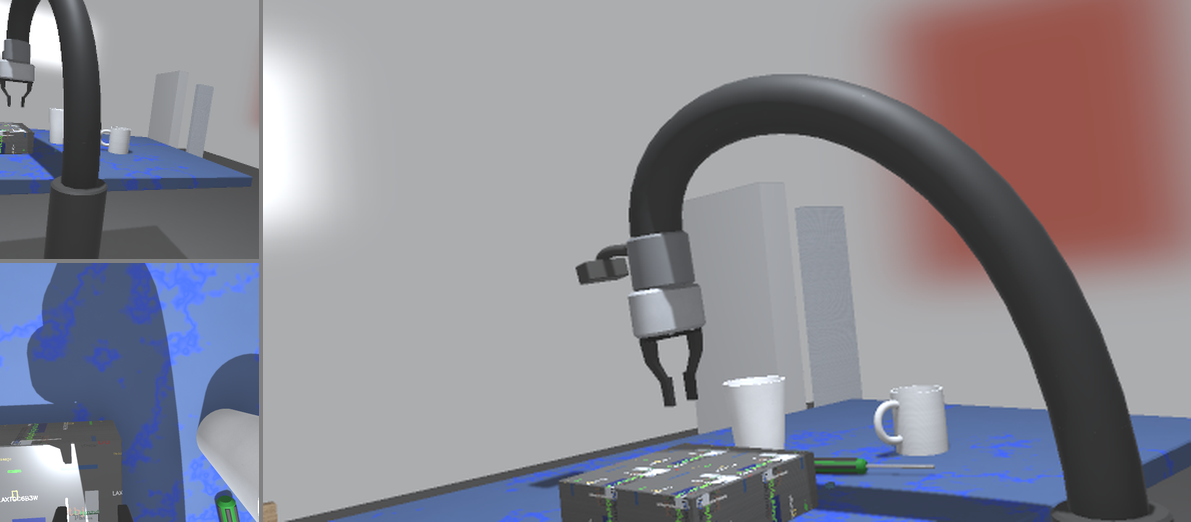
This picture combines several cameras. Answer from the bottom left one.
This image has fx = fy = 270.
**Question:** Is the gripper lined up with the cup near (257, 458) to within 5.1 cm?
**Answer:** no

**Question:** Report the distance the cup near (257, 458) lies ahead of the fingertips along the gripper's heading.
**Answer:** 13 mm or so.

